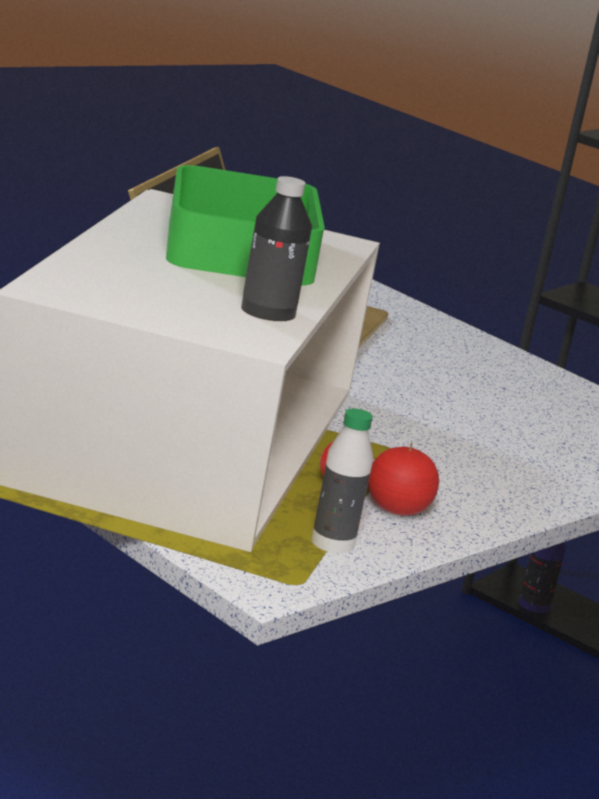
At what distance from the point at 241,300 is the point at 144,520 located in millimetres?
271

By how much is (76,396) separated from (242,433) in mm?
183

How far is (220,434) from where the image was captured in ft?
5.840

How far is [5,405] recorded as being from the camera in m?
1.827

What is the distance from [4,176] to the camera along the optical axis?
5579 millimetres

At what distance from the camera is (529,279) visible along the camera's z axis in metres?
5.532

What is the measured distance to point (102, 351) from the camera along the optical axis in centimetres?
178.0

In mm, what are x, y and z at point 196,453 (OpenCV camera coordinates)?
(-109, 57, 1794)

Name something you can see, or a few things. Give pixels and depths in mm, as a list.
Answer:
- bottle (345, 484): 1820 mm

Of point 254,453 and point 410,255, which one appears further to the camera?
point 410,255

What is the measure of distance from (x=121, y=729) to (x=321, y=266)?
1.013 meters

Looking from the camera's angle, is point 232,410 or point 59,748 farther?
point 59,748

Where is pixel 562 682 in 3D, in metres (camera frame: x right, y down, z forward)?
(0.485, 0.520, 3.137)

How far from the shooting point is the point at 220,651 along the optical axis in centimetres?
302.5

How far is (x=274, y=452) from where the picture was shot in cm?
204.4

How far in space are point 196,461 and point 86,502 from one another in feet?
0.457

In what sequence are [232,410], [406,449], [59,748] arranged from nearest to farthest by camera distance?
[232,410]
[406,449]
[59,748]

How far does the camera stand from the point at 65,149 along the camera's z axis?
603.3 cm
